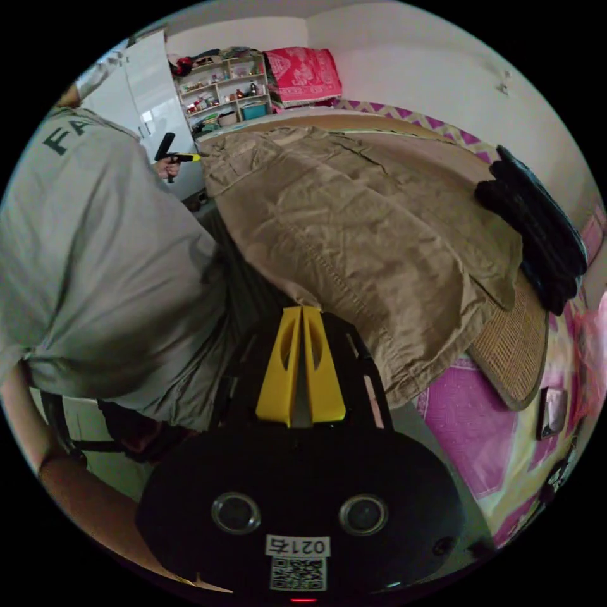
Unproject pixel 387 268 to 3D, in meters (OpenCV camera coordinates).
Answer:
(0.103, -0.049, 0.205)

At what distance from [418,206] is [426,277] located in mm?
201

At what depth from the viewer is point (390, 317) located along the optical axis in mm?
181

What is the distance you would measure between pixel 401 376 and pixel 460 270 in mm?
155

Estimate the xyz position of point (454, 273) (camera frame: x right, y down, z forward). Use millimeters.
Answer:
(192, -44, 179)

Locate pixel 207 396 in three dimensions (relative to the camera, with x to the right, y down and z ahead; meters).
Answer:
(-0.185, 0.166, 0.281)

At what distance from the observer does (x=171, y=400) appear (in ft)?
0.86

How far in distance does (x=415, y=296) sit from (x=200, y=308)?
36.2 cm

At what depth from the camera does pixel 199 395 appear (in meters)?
0.28

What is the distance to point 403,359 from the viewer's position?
17.2 cm

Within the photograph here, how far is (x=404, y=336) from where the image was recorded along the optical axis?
17.5 cm

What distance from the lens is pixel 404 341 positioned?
0.572 ft

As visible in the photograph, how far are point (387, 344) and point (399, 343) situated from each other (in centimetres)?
1.5

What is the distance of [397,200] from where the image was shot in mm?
288

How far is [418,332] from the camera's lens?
0.577ft

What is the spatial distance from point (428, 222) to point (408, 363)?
26.1 centimetres

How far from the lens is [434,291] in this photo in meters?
0.18
